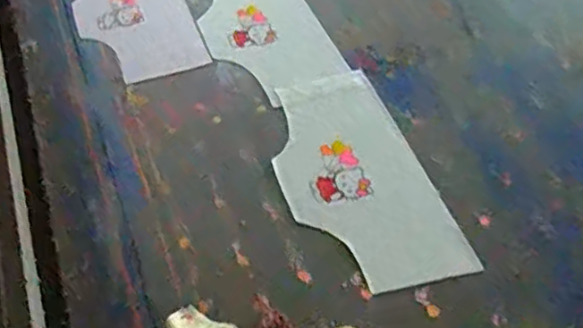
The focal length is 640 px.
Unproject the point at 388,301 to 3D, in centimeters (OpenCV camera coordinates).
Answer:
(9.2, 13.2, 62.0)

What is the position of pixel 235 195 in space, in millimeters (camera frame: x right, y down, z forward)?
(-62, 34, 700)

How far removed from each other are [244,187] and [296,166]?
0.215 feet

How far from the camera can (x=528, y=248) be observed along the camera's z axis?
0.658 meters

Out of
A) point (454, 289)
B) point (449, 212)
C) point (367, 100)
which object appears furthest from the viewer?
point (367, 100)

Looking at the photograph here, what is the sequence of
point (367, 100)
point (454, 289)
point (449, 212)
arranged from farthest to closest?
point (367, 100), point (449, 212), point (454, 289)

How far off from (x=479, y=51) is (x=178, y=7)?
1.336 feet

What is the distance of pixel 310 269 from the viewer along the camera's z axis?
2.108ft

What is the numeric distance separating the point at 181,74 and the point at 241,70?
0.256 feet

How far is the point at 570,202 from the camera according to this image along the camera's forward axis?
69.1cm

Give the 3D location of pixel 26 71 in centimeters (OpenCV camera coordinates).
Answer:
(-34.6, -12.2, 81.5)

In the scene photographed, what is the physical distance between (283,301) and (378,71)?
0.358 meters

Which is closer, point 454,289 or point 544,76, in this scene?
point 454,289

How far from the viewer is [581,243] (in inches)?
25.99

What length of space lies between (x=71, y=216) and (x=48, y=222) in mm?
27

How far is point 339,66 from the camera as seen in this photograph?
84.2cm

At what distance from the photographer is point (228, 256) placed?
64.9 centimetres

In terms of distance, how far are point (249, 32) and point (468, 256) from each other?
423 mm

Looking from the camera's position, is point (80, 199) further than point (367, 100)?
No

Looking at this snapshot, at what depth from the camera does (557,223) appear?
0.676 metres

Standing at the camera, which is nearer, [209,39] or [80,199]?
[80,199]

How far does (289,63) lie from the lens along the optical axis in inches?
33.02

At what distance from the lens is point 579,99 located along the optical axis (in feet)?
2.601
